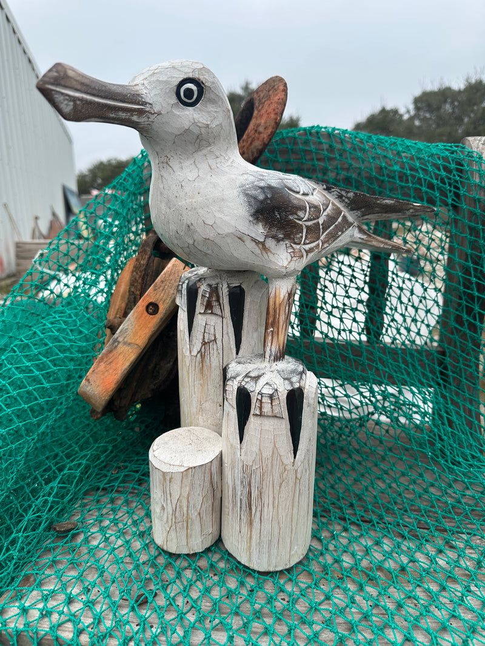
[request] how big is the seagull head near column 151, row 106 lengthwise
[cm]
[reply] 15.1
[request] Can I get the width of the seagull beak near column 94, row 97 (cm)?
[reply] 2.9
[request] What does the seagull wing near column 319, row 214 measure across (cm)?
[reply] 6.1
